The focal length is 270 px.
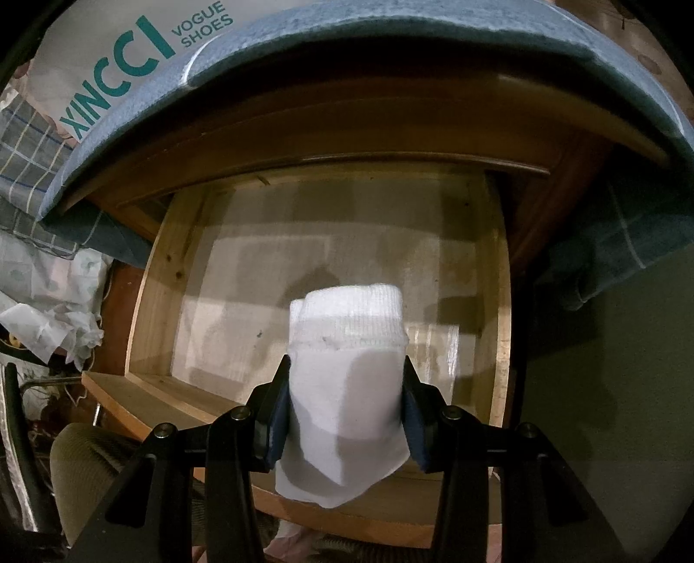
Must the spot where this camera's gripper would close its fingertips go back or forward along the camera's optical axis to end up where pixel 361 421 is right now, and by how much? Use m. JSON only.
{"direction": "back", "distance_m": 0.040}

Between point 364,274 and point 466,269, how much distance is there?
0.099m

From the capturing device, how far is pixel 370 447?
0.291 ft

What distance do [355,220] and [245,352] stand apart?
0.184m

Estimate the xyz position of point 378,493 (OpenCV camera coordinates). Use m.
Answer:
(0.018, 0.108, 0.114)

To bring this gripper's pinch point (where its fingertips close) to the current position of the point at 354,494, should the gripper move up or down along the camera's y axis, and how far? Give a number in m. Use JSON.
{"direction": "down", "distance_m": 0.045}

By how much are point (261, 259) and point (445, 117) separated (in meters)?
0.248

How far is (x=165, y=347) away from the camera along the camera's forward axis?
27.6 centimetres

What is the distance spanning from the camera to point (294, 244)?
288 millimetres

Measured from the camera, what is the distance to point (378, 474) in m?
0.089

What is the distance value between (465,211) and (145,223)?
0.371 m

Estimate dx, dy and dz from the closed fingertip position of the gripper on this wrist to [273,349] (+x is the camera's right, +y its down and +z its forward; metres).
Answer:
(-0.073, 0.020, 0.129)

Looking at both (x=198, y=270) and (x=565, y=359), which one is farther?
(x=198, y=270)

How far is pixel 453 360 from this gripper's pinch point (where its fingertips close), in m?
0.129

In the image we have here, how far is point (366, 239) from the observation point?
27.0 cm

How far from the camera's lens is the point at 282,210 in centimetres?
30.6

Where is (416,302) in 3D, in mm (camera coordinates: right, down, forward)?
(65, 8, 239)

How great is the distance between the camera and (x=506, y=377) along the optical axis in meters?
0.143

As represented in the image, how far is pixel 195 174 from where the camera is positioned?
154 millimetres

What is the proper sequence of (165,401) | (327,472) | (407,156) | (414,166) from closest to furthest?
(327,472) → (407,156) → (165,401) → (414,166)

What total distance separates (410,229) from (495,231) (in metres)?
0.102

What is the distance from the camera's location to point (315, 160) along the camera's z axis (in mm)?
138

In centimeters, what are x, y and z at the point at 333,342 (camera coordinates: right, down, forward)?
(-0.4, 1.7, 9.4)

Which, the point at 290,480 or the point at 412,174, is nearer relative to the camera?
the point at 290,480

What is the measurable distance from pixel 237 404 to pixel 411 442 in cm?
22.1

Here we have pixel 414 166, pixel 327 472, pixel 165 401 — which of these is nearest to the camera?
pixel 327 472
